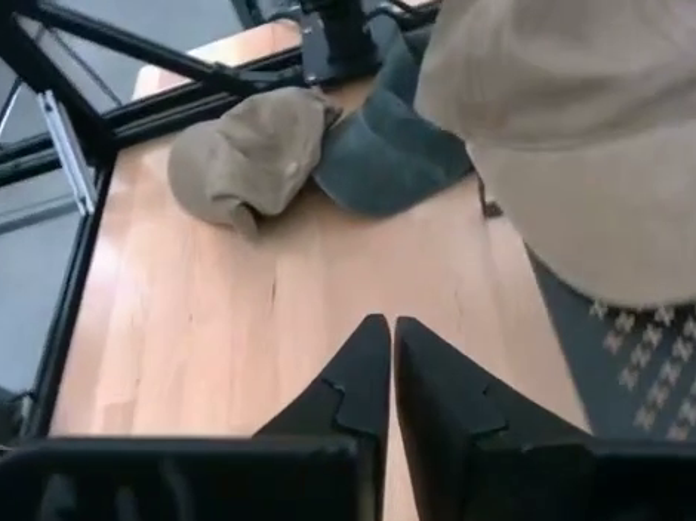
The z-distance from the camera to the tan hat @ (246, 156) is 477 mm.
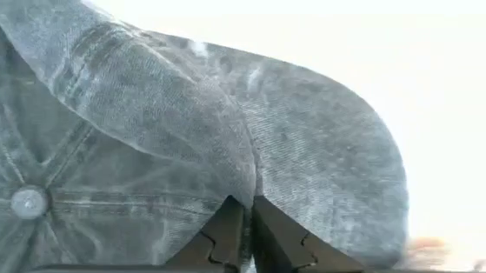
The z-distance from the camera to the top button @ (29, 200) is 127 mm.
